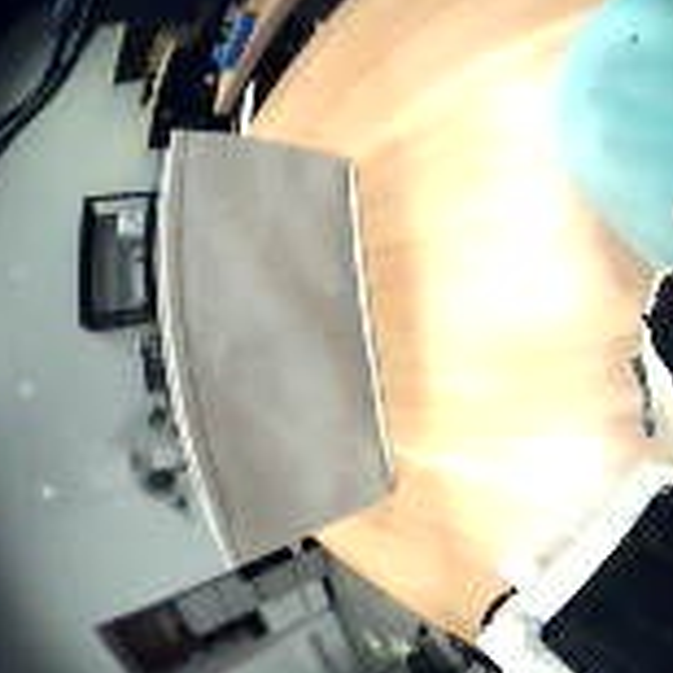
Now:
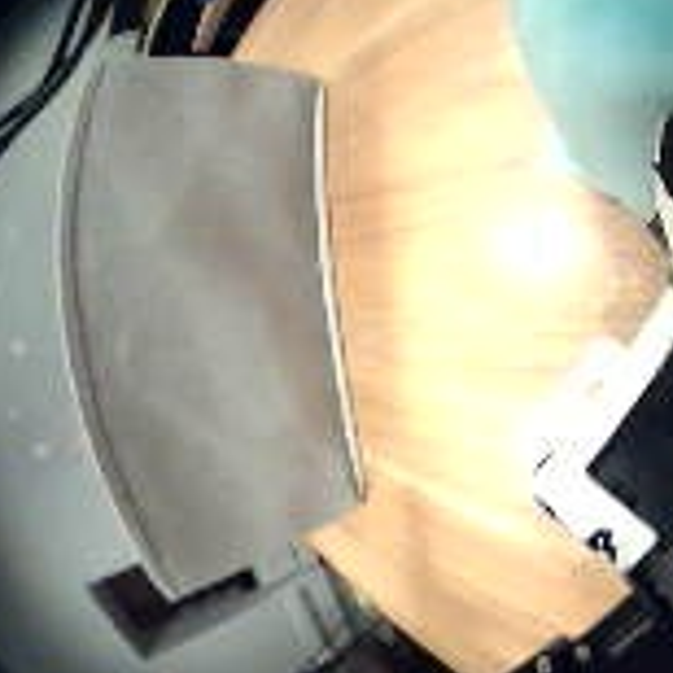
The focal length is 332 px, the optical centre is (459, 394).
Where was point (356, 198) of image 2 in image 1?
[387, 251]
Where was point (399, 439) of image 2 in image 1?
[424, 426]
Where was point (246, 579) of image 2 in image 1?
[256, 624]
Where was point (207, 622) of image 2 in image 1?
[216, 668]
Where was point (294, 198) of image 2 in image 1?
[339, 251]
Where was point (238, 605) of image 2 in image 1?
[247, 651]
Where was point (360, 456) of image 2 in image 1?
[391, 450]
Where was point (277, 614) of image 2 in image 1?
[288, 660]
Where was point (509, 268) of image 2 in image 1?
[495, 292]
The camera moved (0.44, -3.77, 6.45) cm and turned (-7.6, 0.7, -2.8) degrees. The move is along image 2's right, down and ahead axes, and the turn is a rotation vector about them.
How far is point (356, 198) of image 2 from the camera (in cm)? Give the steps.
In image 1: (387, 251)
Lens distortion: too large to triangulate
Estimated depth ≈ 16.9 cm
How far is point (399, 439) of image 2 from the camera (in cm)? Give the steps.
In image 1: (424, 426)
Lens distortion: small
With the camera's turn undone = (424, 426) rotated by (7.6, -0.7, 2.8) degrees = (420, 380)
Disparity in y = 380 - 439 = -59 px
Pixels from centre = 380 - 394 = -14 px
Depth = (focal length · move down - pixels from centre · move ahead) / disparity = (332 · (-3.77) - (-14) · 6.45) / (-59) = (-1251.64 - (-90.3)) / (-59) = -1161.34 / (-59) = 19.7 cm
